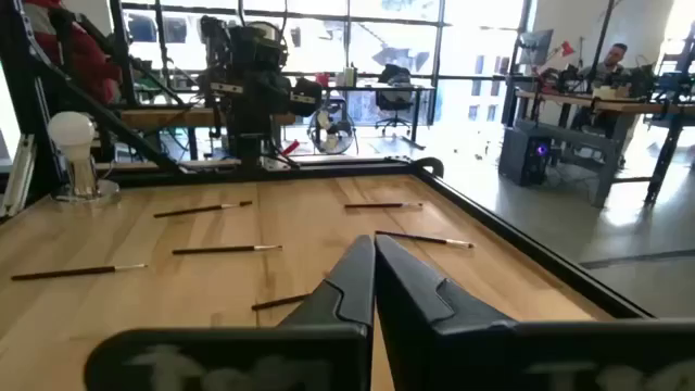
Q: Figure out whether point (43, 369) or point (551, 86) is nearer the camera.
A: Point (43, 369)
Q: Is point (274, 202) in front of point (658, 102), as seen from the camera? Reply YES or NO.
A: YES
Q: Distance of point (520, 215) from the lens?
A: Approx. 2.67 m
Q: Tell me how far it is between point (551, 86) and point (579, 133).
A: Approx. 0.74 m
